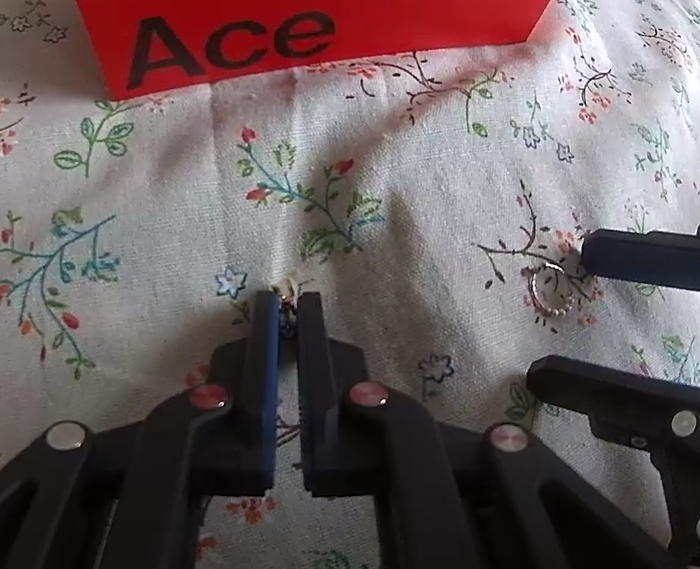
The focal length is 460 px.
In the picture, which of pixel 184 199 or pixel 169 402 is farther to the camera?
pixel 184 199

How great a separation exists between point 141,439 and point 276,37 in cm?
12.3

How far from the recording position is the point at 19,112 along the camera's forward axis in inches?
4.59

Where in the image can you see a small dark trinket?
(288,317)

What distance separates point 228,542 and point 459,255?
0.10 meters

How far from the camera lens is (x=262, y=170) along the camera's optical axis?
0.13 m

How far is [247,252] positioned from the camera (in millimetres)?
127

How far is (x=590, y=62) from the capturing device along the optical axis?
189 millimetres

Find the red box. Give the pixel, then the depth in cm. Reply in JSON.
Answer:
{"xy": [320, 21], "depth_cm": 12.9}

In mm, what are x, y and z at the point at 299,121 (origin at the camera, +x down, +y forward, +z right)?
(-50, 134, -15)

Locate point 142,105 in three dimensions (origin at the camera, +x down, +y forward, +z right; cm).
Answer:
(-5.8, 13.1, -6.8)

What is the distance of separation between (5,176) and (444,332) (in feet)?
0.46

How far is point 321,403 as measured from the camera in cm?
8.2

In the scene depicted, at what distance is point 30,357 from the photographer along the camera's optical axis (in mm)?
101

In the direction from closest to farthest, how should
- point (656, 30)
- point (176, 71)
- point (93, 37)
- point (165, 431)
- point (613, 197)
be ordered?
point (165, 431), point (93, 37), point (176, 71), point (613, 197), point (656, 30)

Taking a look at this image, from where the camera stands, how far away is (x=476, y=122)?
0.15m

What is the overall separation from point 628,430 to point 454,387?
0.165 ft

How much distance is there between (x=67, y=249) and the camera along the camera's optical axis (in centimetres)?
11.0

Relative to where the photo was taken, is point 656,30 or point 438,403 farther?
point 656,30
